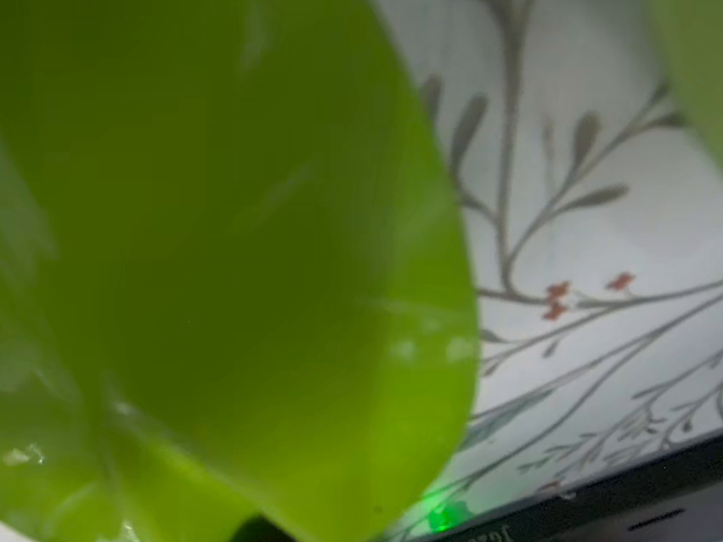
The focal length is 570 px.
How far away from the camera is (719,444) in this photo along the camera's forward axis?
0.557ft

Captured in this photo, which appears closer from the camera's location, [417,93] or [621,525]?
[417,93]

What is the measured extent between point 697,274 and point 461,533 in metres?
0.096

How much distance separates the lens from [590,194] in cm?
8.8

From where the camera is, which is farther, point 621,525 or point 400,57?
point 621,525

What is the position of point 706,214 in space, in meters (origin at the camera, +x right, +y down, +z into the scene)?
(0.050, -0.007, 0.100)

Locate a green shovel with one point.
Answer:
(63, 205)

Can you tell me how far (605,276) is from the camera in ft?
0.338

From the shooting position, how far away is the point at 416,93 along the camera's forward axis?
2.61 inches

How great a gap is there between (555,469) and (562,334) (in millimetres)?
59

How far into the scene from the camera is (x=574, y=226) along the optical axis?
0.303 feet

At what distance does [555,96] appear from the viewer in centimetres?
7.5

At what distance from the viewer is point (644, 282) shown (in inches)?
4.24

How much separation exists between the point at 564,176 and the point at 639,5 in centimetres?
1.9

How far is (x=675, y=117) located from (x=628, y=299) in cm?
3.4

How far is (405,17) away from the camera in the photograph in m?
0.063

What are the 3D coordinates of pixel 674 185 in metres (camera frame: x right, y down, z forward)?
(0.042, -0.010, 0.093)
